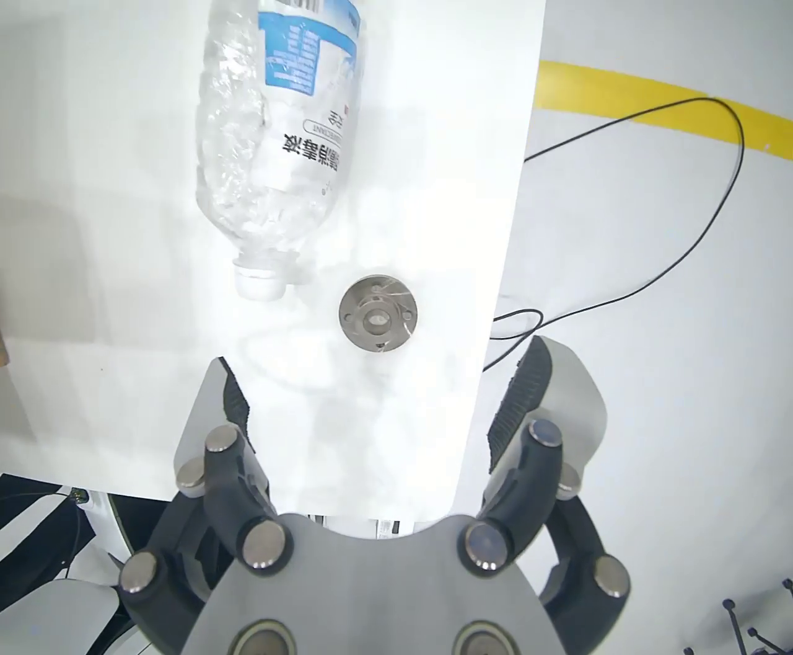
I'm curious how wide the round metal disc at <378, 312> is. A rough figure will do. 6 centimetres
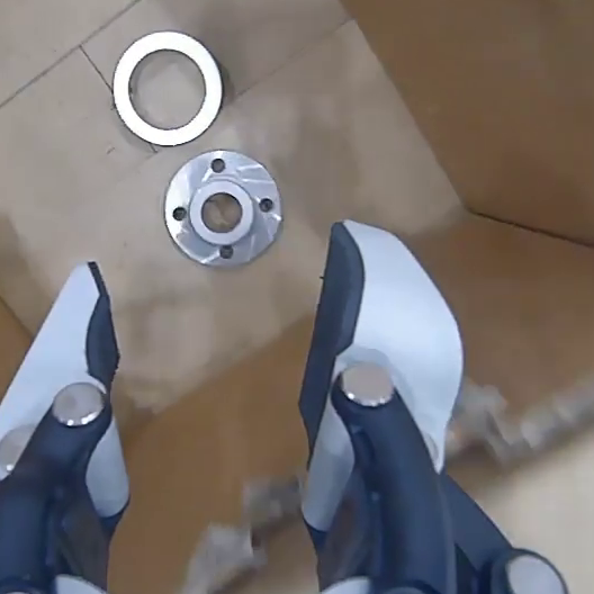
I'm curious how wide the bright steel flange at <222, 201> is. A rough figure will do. 6 centimetres
